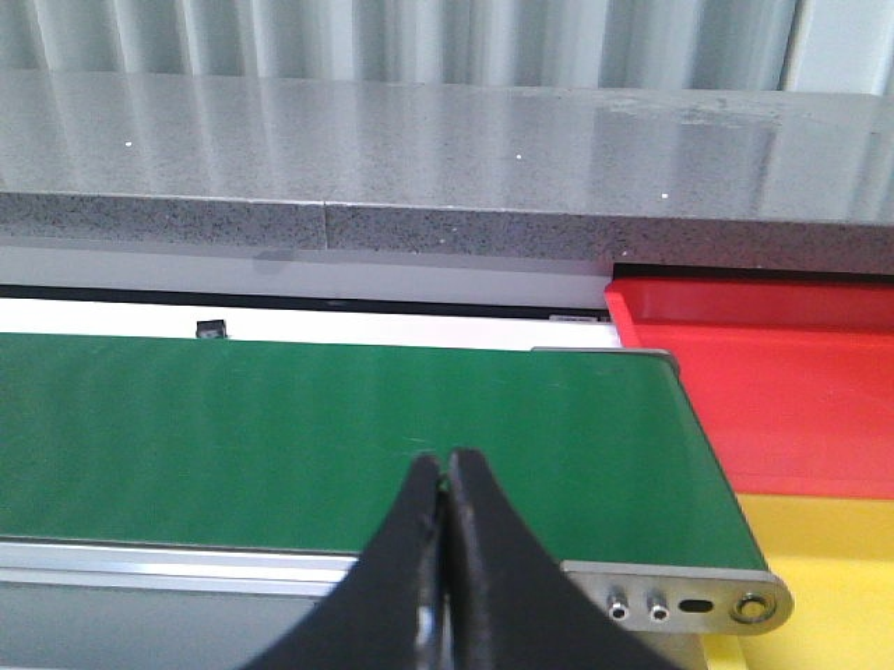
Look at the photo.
(1) What distance lies between the green belt @ x=335, y=419 and the tips of the gripper? Answer in inches. Format: JSON
Solution: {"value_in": 8.3}
